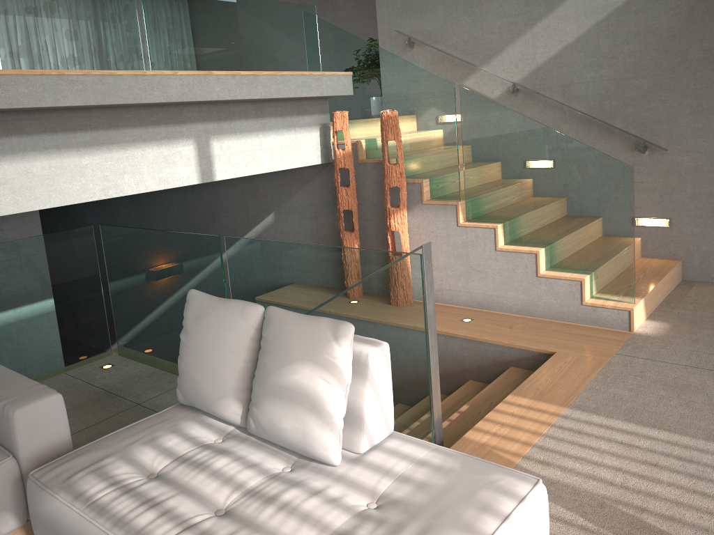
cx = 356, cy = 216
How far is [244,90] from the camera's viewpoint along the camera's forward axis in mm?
4379

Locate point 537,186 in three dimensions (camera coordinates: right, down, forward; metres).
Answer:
(1.32, -0.22, 4.51)

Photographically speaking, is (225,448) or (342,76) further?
(342,76)

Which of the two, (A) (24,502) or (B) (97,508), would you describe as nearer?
(B) (97,508)

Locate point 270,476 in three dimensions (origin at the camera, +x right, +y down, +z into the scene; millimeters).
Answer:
(-299, 900, 2124)

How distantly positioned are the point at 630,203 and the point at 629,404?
147 cm

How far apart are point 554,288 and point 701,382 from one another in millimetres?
1249

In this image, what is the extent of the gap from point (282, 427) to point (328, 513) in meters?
0.42

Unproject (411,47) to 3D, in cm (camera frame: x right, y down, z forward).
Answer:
(58, -177, 650)

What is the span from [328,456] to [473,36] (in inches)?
191

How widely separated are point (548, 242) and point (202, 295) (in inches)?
109

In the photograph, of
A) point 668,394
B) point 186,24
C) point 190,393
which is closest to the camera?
point 190,393

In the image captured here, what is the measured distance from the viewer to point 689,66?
16.2 ft

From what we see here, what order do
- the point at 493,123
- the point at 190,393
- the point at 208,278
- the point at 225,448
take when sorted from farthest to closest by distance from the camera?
the point at 493,123, the point at 208,278, the point at 190,393, the point at 225,448

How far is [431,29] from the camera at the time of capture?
20.8 feet

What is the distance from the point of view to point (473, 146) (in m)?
4.78

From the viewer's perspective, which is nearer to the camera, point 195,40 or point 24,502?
point 24,502

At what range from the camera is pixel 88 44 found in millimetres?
3698

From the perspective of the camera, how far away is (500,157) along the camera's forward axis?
15.3ft

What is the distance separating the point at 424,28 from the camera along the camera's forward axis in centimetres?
637

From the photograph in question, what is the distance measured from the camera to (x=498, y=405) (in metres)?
3.30

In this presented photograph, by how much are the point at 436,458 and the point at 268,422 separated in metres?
0.62

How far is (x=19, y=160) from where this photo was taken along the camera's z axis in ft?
11.5
